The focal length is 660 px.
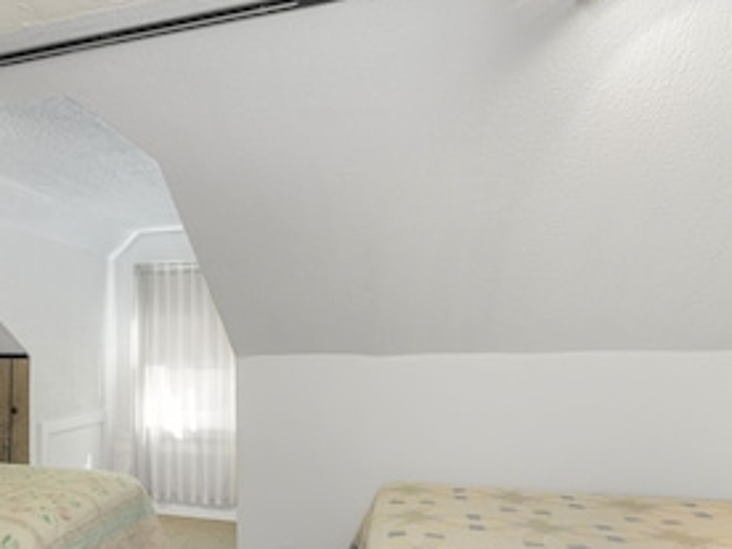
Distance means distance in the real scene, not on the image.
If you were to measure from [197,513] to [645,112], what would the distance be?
3677 mm

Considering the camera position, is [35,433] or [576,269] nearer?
[576,269]

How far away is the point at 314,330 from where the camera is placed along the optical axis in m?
3.25

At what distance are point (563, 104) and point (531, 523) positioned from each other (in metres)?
1.44

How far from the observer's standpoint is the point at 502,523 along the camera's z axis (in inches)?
97.8

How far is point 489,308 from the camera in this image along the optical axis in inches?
123

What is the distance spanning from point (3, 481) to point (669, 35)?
3.00m

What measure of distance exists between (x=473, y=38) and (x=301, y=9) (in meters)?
0.52

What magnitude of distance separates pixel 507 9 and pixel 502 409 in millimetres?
1854

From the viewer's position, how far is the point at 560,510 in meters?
2.75

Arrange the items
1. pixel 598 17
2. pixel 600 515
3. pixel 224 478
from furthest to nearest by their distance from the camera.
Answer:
pixel 224 478 → pixel 600 515 → pixel 598 17

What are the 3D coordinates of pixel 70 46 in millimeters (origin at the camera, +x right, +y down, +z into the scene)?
(-955, -725, 2040)

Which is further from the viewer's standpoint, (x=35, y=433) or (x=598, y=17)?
(x=35, y=433)

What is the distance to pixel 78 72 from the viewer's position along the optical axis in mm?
2166

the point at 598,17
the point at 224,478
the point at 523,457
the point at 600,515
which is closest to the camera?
the point at 598,17

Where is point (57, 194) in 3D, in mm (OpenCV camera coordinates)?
(-1843, -477, 3669)

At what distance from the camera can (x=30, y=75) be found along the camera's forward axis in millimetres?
2167

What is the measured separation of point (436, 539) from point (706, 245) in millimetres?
1506

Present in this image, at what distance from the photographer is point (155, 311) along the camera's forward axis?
4.66 metres

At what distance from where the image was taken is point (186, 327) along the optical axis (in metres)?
4.63

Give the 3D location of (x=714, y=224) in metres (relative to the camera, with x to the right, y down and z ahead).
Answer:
(1.17, -0.14, 2.77)

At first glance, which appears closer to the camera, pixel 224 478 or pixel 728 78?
pixel 728 78

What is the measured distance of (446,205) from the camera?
2.68 meters
